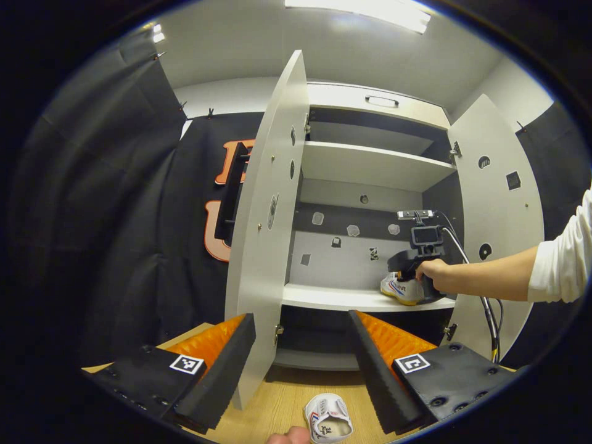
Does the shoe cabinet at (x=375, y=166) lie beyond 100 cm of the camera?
no

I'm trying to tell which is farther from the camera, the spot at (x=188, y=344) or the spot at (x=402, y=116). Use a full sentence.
Checking the spot at (x=188, y=344) against the spot at (x=402, y=116), the farther from the camera turns out to be the spot at (x=402, y=116).

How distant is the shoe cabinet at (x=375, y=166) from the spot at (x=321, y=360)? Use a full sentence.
In the real scene, the spot at (x=321, y=360) and the shoe cabinet at (x=375, y=166) are separated by 69.7 cm, point to point.

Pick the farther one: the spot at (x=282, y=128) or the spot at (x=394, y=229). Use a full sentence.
Comparing how far the spot at (x=282, y=128) and the spot at (x=394, y=229) are from the camera, the farther is the spot at (x=394, y=229).

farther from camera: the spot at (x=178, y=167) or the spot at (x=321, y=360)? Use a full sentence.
Given the spot at (x=178, y=167) and the spot at (x=321, y=360), the farther one from the lens is the spot at (x=178, y=167).

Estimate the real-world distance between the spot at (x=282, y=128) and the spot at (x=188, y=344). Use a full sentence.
The distance of the spot at (x=282, y=128) from the spot at (x=188, y=344) is about 31.7 cm.

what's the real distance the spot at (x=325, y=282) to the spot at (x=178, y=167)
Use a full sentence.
The spot at (x=325, y=282) and the spot at (x=178, y=167) are 104.8 cm apart.

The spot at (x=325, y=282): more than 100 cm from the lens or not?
no

